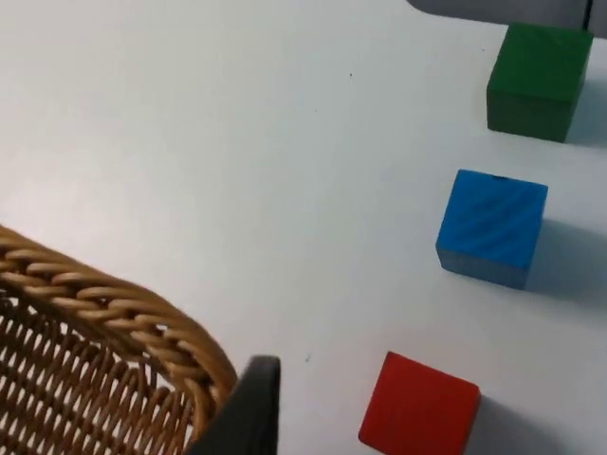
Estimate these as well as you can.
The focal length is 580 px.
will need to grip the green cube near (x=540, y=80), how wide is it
about 5.1 cm
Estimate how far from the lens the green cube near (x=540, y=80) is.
about 33.9 cm
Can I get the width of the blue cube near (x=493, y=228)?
about 5.0 cm
